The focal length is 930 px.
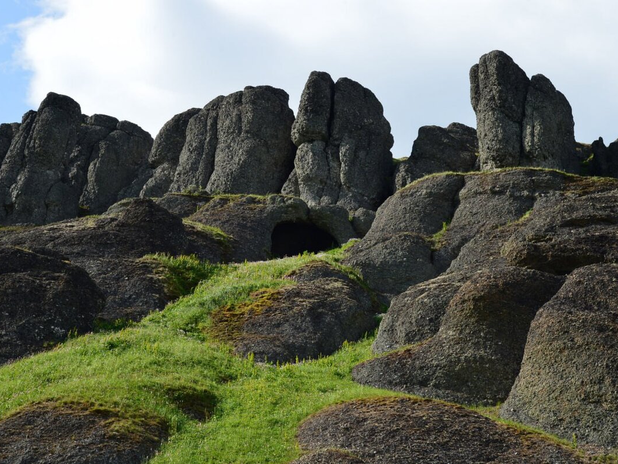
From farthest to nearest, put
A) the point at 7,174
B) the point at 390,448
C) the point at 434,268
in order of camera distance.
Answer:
the point at 7,174 → the point at 434,268 → the point at 390,448

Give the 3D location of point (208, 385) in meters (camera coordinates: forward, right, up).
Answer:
(30.09, -3.25, -4.95)

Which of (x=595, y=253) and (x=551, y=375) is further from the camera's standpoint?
(x=595, y=253)

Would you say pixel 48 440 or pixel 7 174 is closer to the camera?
pixel 48 440

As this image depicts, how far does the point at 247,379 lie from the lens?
31.3m

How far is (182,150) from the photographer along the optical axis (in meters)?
75.3

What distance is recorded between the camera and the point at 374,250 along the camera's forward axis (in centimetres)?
4544

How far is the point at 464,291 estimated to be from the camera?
3046 centimetres

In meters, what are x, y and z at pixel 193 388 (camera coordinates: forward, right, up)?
(29.39, -3.65, -4.91)

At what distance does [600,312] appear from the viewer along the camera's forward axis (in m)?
26.8

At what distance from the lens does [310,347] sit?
35.2 meters

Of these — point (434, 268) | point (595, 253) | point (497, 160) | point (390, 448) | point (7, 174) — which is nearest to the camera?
point (390, 448)

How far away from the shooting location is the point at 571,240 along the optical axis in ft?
108

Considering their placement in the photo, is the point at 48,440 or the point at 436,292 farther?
the point at 436,292

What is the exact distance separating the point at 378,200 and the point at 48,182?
97.4 feet

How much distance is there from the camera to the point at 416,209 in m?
48.7

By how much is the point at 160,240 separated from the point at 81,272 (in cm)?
751

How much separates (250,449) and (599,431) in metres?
9.06

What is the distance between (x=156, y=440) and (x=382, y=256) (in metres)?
21.1

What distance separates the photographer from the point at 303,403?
92.5ft

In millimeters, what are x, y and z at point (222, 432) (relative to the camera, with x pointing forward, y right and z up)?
(26382, -2453, -5653)

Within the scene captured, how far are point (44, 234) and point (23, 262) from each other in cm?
918

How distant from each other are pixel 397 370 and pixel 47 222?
52.2 metres
